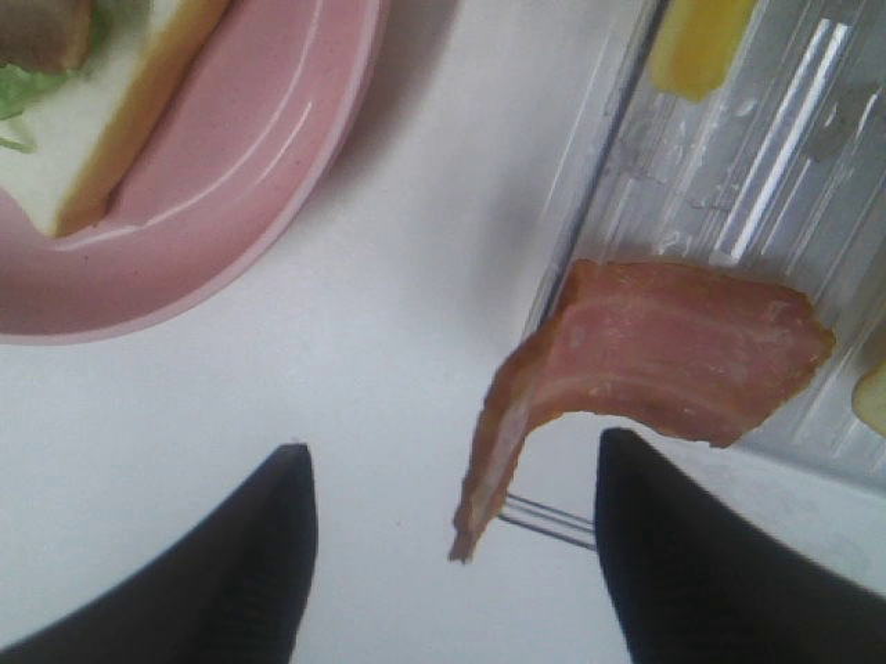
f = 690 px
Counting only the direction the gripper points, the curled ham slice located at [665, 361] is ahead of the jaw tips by 59mm.
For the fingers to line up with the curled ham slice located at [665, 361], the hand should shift 58mm to the right.
